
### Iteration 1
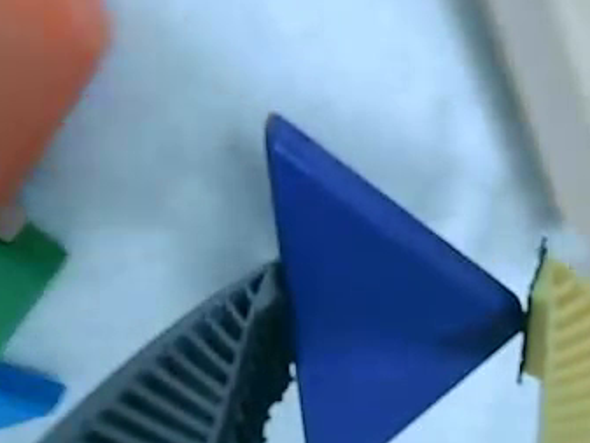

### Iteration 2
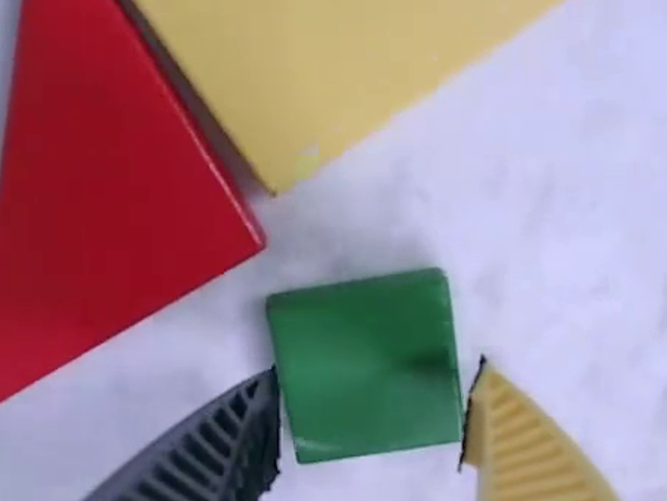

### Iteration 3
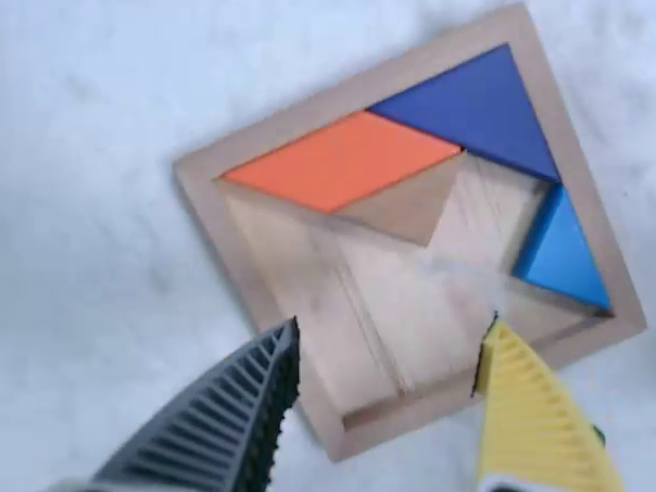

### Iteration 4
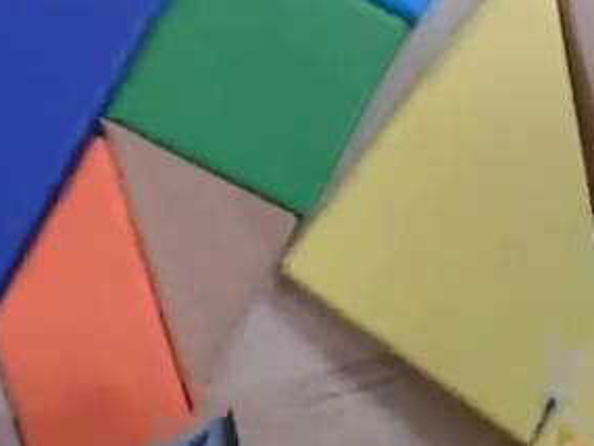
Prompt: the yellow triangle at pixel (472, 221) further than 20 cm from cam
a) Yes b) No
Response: b

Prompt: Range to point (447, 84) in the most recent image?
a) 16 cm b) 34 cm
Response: a

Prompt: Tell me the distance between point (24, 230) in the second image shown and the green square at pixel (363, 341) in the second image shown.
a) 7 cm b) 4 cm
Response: a

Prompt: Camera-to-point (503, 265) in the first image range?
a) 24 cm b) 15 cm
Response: b

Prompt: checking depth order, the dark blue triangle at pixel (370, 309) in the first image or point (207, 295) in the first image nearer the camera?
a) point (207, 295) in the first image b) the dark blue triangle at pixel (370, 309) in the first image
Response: b

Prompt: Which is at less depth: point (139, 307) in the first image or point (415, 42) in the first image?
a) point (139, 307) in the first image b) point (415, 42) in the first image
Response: b

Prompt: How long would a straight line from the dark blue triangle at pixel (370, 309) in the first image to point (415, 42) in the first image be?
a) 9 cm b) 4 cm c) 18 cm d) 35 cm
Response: b

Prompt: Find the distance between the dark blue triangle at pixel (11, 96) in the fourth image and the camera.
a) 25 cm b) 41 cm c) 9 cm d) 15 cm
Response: d

